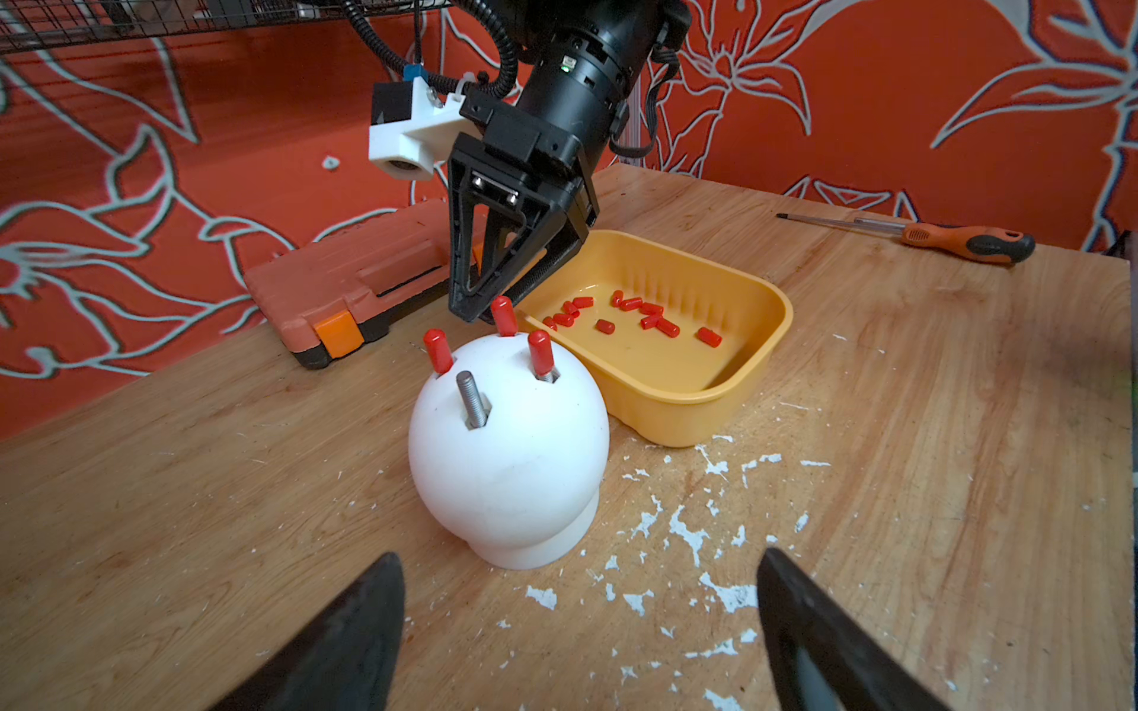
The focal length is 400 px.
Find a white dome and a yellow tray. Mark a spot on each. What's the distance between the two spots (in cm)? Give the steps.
White dome: at (510, 480), depth ~ 18.7 cm
Yellow tray: at (756, 364), depth ~ 26.6 cm
Gap in the image plane ~ 15.8 cm
Depth gap = 26.6 - 18.7 = 7.9 cm
Total distance = sqrt(gap in the image plane**2 + depth gap**2) = sqrt(15.8**2 + 7.9**2) = 17.7 cm
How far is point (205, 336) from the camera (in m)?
0.48
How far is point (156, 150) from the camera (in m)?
0.41
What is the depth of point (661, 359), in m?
0.37
